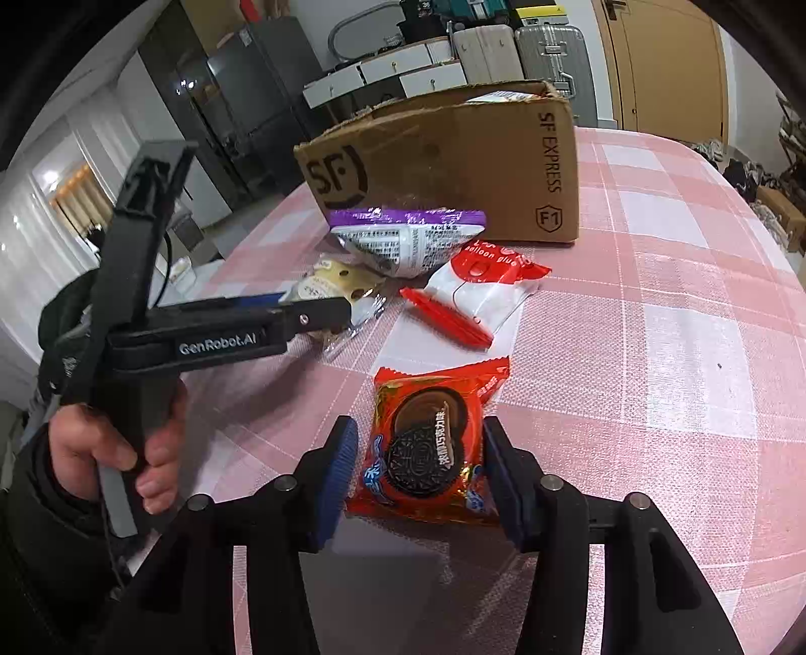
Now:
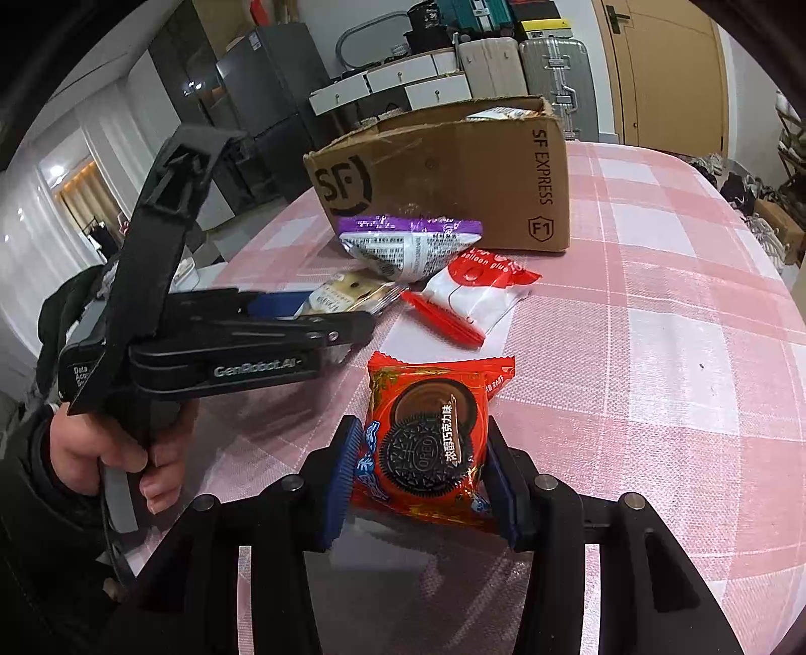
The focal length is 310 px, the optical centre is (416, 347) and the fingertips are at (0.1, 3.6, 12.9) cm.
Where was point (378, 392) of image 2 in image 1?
[381, 405]
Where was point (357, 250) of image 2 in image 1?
[352, 245]
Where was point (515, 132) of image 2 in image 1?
[519, 115]
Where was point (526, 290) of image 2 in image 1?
[535, 285]
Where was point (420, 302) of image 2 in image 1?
[423, 300]
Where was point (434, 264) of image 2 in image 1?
[434, 258]
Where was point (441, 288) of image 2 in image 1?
[444, 284]
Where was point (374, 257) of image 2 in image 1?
[369, 252]
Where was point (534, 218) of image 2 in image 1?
[541, 207]
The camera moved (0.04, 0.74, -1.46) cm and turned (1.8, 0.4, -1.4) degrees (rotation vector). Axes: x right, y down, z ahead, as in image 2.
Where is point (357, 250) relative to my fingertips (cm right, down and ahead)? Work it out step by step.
In image 1: (352, 245)
Lens distortion: small
Without the rotation = (352, 245) rotated by (-1.8, -0.4, 1.4) degrees = (353, 254)
Disparity in x = 353 - 357 = -4 px, too small to triangulate
Depth ~ 20.7 cm
Right of the camera ~ -4.1 cm
Down from the camera ~ -6.8 cm
Offset = (right, down, depth) - fingertips = (-4.1, -6.8, 20.7) - (0.1, 3.6, 12.9) = (-4.2, -10.4, 7.8) cm
Between the fingers? no
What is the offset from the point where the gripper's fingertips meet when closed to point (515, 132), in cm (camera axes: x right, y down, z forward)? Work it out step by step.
In image 1: (519, 115)
Lens distortion: too large to triangulate
Depth ~ 15.9 cm
Right of the camera ~ 6.5 cm
Down from the camera ~ -14.1 cm
Offset = (right, down, depth) - fingertips = (6.5, -14.1, 15.9) - (0.1, 3.6, 12.9) = (6.4, -17.7, 3.0) cm
Between the fingers? no
